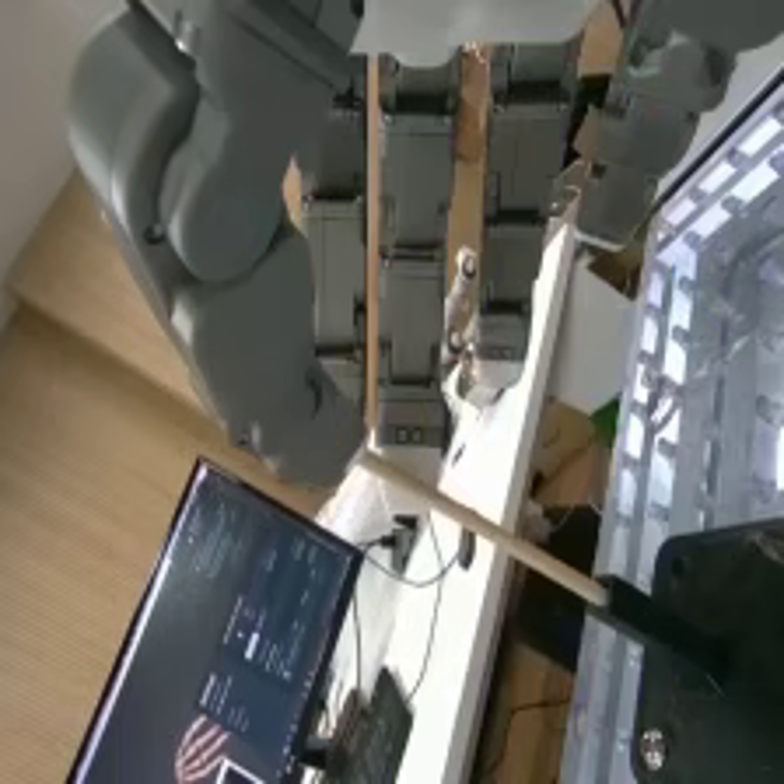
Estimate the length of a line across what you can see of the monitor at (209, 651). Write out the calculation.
Actual span: about 33.1 cm
Opposite edges: (133, 620), (321, 696)
Apparent span = sqrt((321 - 133)^2 + (696 - 620)^2) = 203 px
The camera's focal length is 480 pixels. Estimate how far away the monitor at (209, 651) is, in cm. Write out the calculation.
Distance from the camera = focal length * actual span / apparent span = 480 * 33.1 / 203 = 78.3 cm
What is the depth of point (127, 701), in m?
0.77
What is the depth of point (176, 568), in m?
0.82
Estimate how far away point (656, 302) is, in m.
0.29
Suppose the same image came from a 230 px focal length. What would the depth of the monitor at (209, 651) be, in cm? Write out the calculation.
Distance from the camera = focal length * actual span / apparent span = 230 * 33.1 / 203 = 37.5 cm
